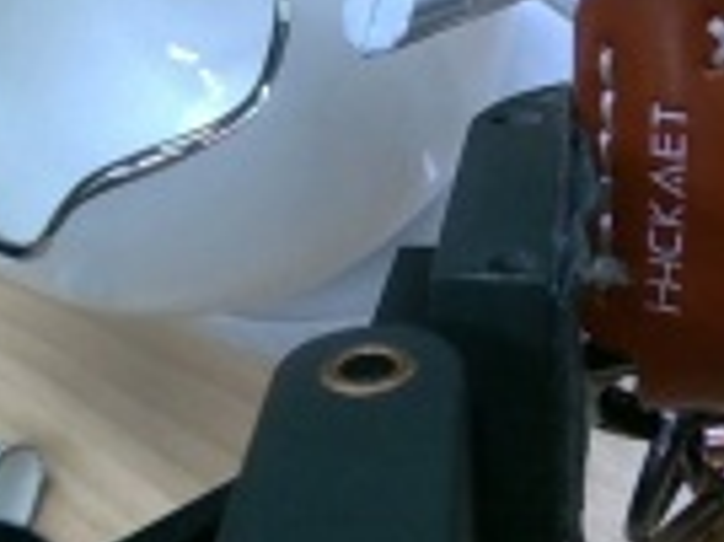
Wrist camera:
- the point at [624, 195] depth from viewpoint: 0.089m
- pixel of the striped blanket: striped blanket not found
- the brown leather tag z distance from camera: 0.085m
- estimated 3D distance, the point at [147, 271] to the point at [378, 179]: 0.044m
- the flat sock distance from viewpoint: flat sock not visible
